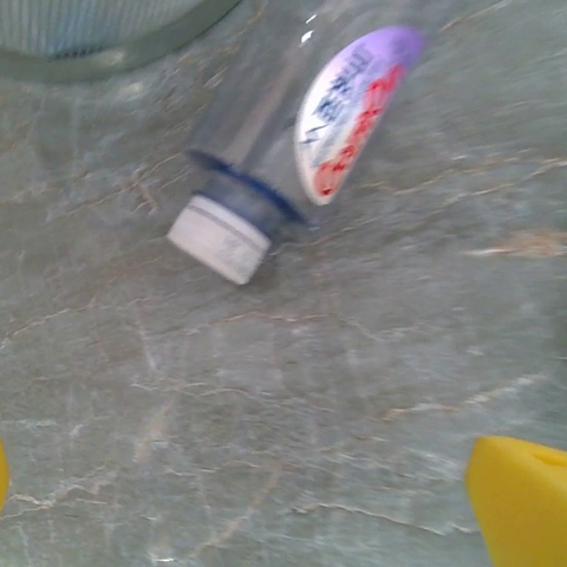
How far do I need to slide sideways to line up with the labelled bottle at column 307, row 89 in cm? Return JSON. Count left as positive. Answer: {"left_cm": -2.1}
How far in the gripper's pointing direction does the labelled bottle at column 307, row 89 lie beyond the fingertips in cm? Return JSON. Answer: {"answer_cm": 7.8}
